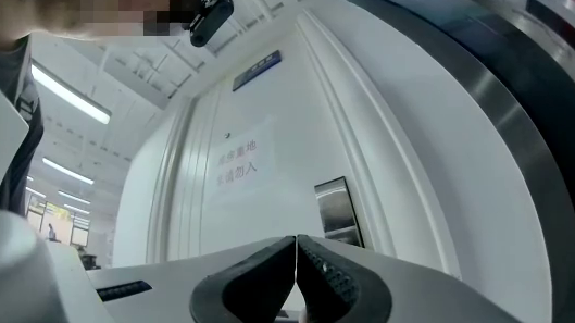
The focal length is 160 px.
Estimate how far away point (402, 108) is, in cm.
27.9
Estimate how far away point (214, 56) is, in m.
1.148
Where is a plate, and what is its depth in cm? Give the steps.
Position in the image: (337, 210)
Opposite edges: (321, 220), (355, 211)
Size in the image = √((355 - 321)² + (220 - 211)²) = 35 px
Physical size ≈ 6.7 cm
Depth = focal length · physical size / size in the image = 160 · 6.7 / 35 = 30.6 cm
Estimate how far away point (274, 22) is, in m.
0.887
